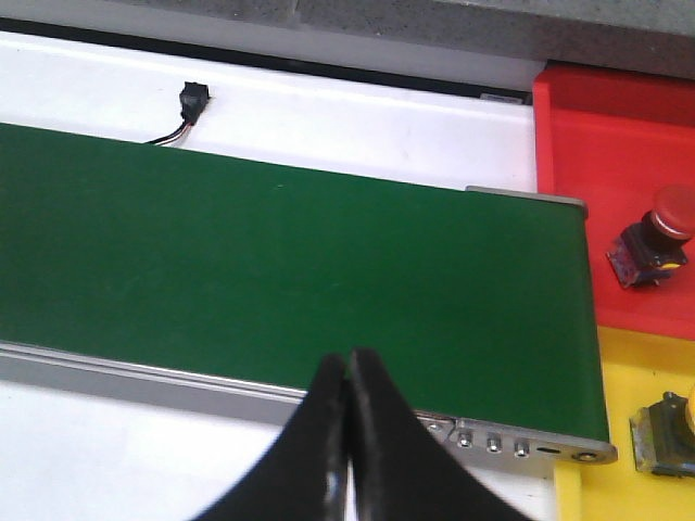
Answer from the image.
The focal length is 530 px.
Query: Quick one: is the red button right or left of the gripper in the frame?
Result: right
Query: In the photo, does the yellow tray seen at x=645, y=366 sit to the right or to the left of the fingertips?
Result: right
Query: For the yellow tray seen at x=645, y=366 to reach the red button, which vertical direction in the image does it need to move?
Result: up
